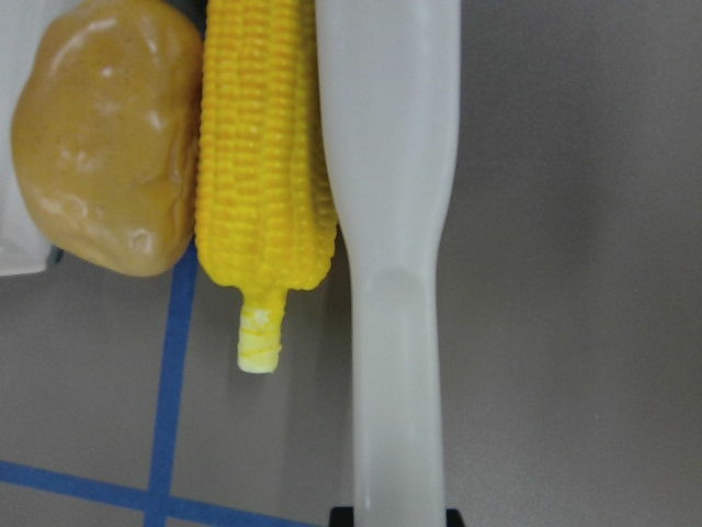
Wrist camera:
Prompt: The point at [63, 130] is how far from the camera? Reply in plain English.
Response: The camera is 6.1 inches from the point at [63, 130].

Prompt: the depth at the point at [666, 226]? Reply in plain English.
Response: The camera is 7.5 inches from the point at [666, 226].

Prompt: The point at [408, 383] and the point at [480, 488]: which is further from the camera? Reply in plain English.
Response: The point at [480, 488] is the farther one.

Prompt: Say which is more distant from the camera: the point at [256, 220] or the point at [197, 489]. Reply in plain English.
Response: The point at [197, 489] lies farther out.

Prompt: How far is the point at [452, 478] from me, looking through this camera? Reply in plain English.
Response: About 8.4 inches.

Prompt: How distant is the point at [256, 220] from the point at [666, 226]? Reply in plain English.
Response: Estimated: 6.0 inches.

